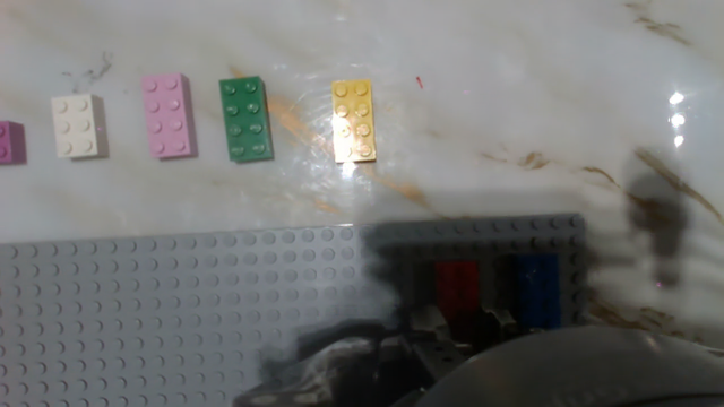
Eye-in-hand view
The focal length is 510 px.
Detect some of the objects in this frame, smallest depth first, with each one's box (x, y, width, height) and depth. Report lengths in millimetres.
white lego brick: [52, 95, 55, 63]; 202 mm
pink lego brick: [0, 121, 27, 43]; 202 mm
pink lego brick: [143, 73, 54, 86]; 203 mm
green lego brick: [219, 77, 55, 85]; 204 mm
blue lego brick: [516, 254, 45, 75]; 206 mm
yellow lego brick: [331, 79, 46, 84]; 206 mm
red lego brick: [434, 261, 46, 62]; 210 mm
gray lego baseplate: [0, 215, 586, 192]; 211 mm

